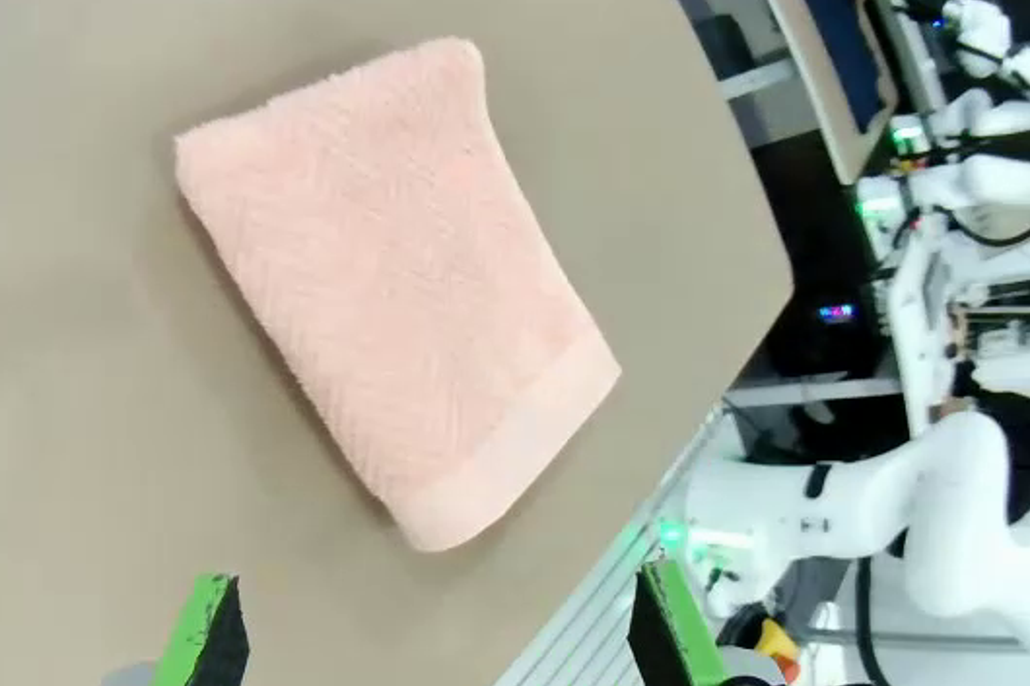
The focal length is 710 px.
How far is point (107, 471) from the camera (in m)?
0.310
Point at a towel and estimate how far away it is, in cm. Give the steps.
Location: (395, 269)
Edges: (313, 83), (505, 513)
Apparent size = √((505 − 313)² + (513 − 83)²) = 471 px
Physical size ≈ 24.9 cm
Depth = focal length × physical size ÷ apparent size = 710 × 24.9 ÷ 471 = 37.5 cm
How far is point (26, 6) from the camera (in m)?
0.290
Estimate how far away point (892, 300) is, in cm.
152.2
